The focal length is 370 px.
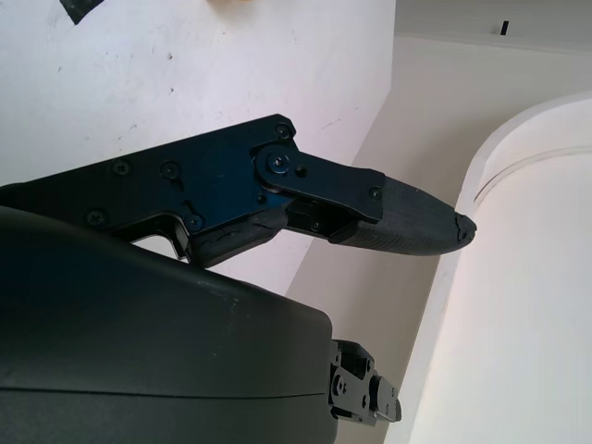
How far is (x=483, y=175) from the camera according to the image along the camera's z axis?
2.007 feet

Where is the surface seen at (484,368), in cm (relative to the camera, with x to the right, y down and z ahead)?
(29.6, 23.9, 59.2)

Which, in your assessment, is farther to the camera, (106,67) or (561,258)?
(561,258)

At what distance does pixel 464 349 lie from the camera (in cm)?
61.0

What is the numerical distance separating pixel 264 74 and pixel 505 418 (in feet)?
2.000

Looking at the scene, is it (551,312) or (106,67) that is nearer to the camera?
(106,67)

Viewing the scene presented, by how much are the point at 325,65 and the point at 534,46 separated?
0.659 meters

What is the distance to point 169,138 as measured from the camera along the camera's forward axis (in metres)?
0.317

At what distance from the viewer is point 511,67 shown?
2.869 ft

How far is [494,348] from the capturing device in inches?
23.70

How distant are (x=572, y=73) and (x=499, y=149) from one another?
0.376 m

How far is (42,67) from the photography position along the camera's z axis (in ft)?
0.683

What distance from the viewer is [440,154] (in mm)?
811

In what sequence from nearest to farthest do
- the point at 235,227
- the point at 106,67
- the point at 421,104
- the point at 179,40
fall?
the point at 235,227
the point at 106,67
the point at 179,40
the point at 421,104

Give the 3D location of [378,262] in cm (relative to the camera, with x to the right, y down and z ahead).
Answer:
(14.8, 7.7, 71.9)

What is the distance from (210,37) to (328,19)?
263 millimetres

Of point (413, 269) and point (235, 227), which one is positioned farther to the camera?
point (413, 269)

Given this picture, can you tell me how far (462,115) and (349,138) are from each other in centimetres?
29.6

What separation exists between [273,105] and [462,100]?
0.601 m

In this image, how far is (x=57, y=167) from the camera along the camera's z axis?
23.4 centimetres

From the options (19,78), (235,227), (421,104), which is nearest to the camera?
(235,227)

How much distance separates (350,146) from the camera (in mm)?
795

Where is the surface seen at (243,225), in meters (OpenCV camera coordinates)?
(-0.014, 0.000, 0.086)
